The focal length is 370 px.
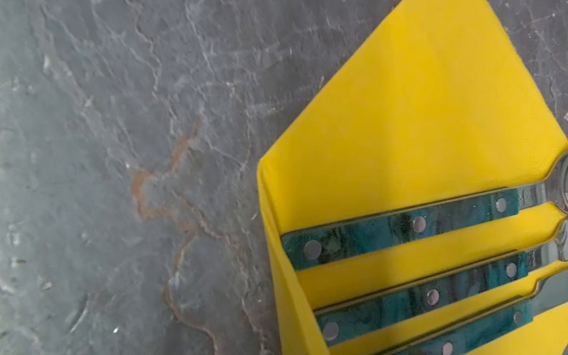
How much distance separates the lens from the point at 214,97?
0.130 m

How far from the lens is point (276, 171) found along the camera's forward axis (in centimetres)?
13.5

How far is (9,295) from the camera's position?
11.8 centimetres

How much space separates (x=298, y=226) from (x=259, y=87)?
1.90 inches

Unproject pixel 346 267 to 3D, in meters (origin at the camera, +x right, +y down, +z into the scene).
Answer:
(0.025, 0.033, 0.142)

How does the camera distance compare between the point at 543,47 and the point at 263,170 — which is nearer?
the point at 263,170

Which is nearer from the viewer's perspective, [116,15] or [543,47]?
[116,15]

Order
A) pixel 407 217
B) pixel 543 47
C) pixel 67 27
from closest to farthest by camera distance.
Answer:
1. pixel 67 27
2. pixel 407 217
3. pixel 543 47

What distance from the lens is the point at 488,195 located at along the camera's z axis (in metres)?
0.153

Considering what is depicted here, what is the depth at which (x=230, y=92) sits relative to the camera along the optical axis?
0.131 metres

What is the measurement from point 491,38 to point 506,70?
1.7 centimetres

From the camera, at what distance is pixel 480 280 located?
15.1 cm

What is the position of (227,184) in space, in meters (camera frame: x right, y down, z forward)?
(-0.017, 0.002, 0.132)

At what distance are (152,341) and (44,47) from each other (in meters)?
0.086

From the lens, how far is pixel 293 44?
0.446 ft

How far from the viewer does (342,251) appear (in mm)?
135

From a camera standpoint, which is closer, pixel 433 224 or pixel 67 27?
pixel 67 27

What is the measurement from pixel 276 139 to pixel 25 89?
0.227 ft

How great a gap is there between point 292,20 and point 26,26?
0.075 metres

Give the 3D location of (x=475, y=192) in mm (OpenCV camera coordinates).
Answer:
(91, 6, 160)

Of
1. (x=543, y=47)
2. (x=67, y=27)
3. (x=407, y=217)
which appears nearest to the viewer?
(x=67, y=27)

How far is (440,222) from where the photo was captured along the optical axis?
14.5 cm

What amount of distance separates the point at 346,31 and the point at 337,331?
0.107 metres
